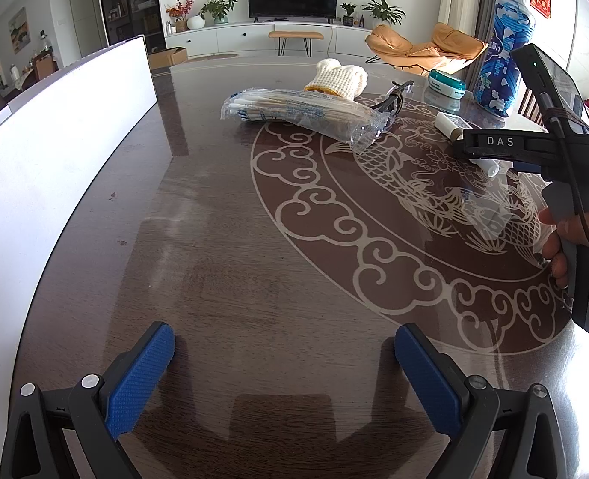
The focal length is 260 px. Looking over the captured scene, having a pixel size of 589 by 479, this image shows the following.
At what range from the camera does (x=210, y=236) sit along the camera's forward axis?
0.151 meters

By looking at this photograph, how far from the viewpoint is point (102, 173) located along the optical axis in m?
0.193

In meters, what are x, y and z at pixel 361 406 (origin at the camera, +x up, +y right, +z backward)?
(-0.072, 0.030, -0.096)

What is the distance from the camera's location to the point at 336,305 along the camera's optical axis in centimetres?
12.6

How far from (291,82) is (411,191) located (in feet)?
0.764

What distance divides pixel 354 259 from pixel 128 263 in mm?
133

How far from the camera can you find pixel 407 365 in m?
0.095

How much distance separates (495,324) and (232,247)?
0.163 m

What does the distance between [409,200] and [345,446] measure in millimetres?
158

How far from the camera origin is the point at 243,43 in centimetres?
211.6

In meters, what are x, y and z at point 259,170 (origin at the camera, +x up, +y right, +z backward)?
(0.051, -0.026, -0.189)

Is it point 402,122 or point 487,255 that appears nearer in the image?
point 487,255

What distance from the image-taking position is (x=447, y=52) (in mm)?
1411

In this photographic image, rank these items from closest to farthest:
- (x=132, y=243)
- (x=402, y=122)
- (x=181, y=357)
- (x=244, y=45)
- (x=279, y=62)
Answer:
(x=181, y=357)
(x=132, y=243)
(x=402, y=122)
(x=279, y=62)
(x=244, y=45)

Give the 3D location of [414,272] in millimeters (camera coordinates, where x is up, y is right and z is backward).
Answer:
(-18, 68, -139)

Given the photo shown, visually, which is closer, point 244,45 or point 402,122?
point 402,122

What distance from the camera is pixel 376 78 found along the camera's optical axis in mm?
345

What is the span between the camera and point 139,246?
144mm

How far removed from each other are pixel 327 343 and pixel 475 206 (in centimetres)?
16.6

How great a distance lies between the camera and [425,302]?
12.8cm

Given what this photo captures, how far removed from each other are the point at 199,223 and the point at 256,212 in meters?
0.036

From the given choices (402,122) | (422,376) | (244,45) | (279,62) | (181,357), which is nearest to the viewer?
(422,376)

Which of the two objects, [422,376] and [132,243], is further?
[132,243]
